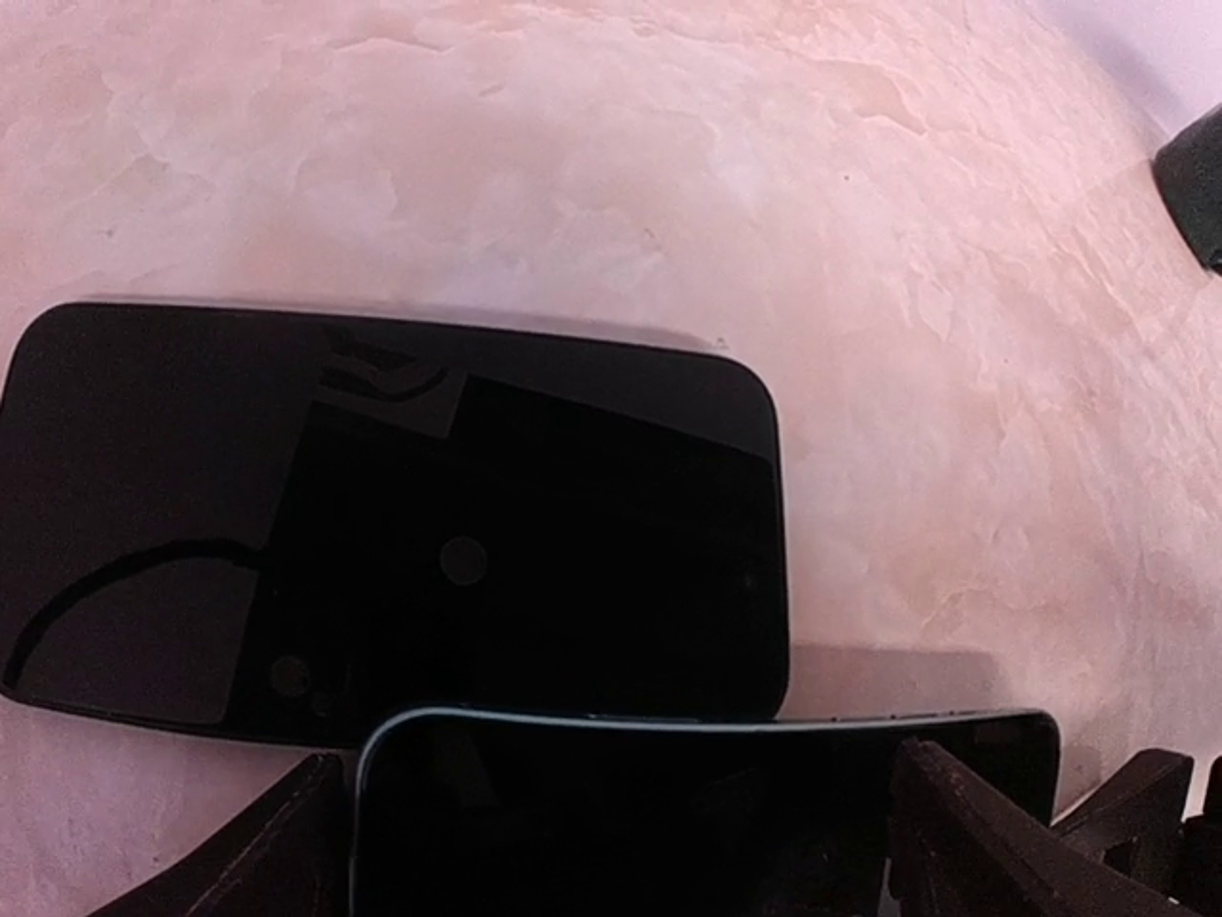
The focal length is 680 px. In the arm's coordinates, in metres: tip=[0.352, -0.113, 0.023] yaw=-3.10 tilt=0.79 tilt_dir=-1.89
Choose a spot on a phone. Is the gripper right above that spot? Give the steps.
Phone: at (489, 812)
Where the gripper would land: (621, 793)
Gap right in the picture: about -0.020 m
Gap up in the picture: about -0.001 m
Picture right, in the arm's axes = (cos(yaw), sin(yaw)) = (cos(-3.10), sin(-3.10)) = (-0.999, -0.042)
Picture up, in the arm's axes = (-sin(yaw), cos(yaw)) = (0.042, -0.999)
Move = gap right * picture right + gap up * picture up = -0.020 * (-0.999, -0.042) + (-0.001) * (0.042, -0.999) = (0.020, 0.002) m
New position = tip + move = (0.352, -0.113) + (0.020, 0.002) = (0.372, -0.111) m
Distance to move = sqrt(0.020^2 + 0.002^2) = 0.02010 m
Lined up (within 0.02 m)? 0.02010 >= 0.02, so no
